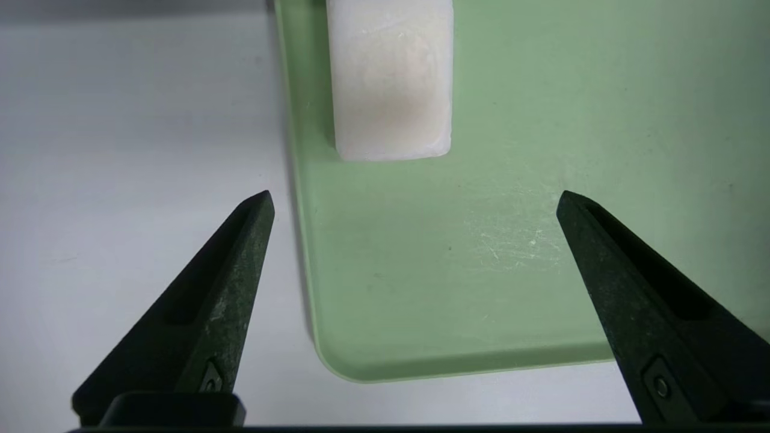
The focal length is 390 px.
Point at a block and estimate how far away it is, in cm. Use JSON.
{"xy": [391, 77], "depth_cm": 18.7}
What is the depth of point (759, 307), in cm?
27.2
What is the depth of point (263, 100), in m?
0.215
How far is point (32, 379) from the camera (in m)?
0.254
